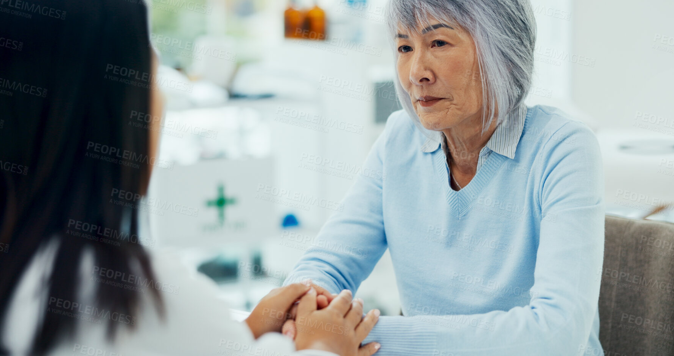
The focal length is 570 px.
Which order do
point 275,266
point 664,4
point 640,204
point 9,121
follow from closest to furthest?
point 9,121
point 640,204
point 275,266
point 664,4

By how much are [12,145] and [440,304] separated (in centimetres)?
84

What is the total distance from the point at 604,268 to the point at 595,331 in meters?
0.13

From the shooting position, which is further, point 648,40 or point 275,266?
point 648,40

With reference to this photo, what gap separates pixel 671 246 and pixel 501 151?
362 mm

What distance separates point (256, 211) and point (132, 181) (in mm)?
1983

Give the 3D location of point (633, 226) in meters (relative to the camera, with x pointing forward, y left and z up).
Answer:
(1.14, -0.60, -0.10)

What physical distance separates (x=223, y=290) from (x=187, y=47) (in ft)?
9.71

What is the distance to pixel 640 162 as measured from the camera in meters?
2.65

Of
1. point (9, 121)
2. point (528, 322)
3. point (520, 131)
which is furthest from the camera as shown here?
point (520, 131)

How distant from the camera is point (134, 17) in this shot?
72cm

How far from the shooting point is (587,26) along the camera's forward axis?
4598mm

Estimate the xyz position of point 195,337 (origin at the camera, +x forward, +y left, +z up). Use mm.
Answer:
(694, 172, -195)

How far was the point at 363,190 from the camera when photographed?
131 centimetres

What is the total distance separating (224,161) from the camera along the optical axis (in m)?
2.60

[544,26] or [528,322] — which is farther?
[544,26]

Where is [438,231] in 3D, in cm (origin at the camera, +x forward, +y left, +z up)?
(119, -21, -11)

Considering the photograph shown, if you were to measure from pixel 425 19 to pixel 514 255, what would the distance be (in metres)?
0.49

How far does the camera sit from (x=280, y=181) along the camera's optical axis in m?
3.22

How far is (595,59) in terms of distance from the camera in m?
4.63

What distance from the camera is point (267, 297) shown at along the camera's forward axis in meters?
0.98

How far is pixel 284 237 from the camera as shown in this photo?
2.98 m

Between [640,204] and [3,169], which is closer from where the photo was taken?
[3,169]
